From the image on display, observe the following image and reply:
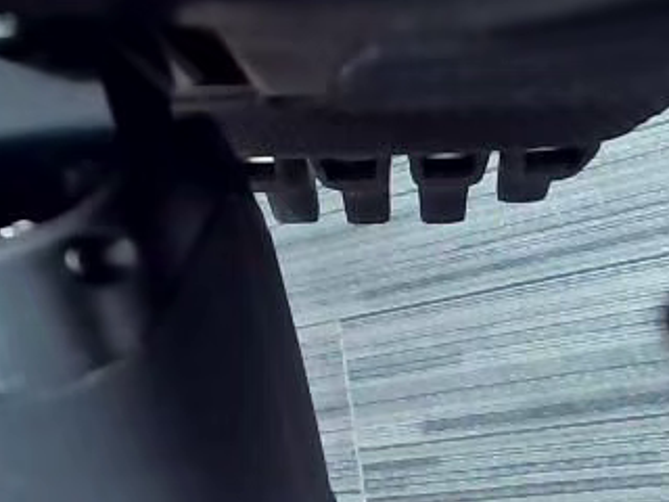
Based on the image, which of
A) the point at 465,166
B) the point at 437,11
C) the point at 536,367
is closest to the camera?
the point at 437,11

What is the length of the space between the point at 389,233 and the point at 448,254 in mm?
68

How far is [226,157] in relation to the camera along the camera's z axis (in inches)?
2.72

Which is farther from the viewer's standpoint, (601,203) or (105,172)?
(601,203)

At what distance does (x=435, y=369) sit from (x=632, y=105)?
57.9 centimetres

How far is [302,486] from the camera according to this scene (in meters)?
0.072

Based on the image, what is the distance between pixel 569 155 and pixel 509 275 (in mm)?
535

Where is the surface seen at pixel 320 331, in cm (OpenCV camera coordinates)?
(-1.4, 8.9, 68.3)

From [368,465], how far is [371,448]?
17 mm

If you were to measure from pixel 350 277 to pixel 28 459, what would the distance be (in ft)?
2.060

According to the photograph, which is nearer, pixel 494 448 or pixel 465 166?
pixel 465 166

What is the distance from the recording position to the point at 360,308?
66.9 centimetres

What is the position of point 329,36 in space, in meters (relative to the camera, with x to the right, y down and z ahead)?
(0.000, -0.018, 0.054)

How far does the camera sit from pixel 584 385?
565 mm

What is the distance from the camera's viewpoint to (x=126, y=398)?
0.053 m

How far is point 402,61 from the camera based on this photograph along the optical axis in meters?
0.057

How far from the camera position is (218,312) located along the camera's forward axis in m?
0.061

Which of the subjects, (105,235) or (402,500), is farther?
(402,500)

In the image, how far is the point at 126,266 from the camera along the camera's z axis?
0.052 m

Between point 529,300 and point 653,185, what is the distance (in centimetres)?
15.3

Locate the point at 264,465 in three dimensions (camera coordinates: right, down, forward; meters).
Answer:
(-0.007, 0.023, 0.065)

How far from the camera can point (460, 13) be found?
0.165ft

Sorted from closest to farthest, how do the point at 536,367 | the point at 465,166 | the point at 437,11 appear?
the point at 437,11 → the point at 465,166 → the point at 536,367
